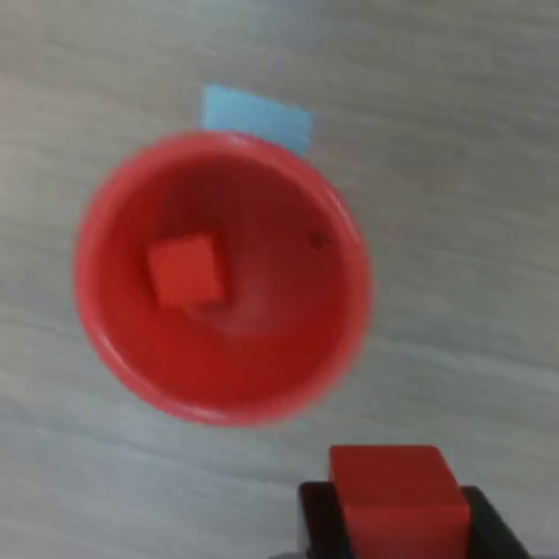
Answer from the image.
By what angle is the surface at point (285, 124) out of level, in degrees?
~0°

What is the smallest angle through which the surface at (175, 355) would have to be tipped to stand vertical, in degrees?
~5°

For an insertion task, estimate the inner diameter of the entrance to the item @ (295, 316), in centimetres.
~8.7 cm

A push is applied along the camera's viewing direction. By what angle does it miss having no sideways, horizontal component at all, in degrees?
~16°

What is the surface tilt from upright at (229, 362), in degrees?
~1°

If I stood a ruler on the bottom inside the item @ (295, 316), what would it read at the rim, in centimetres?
~6.9 cm

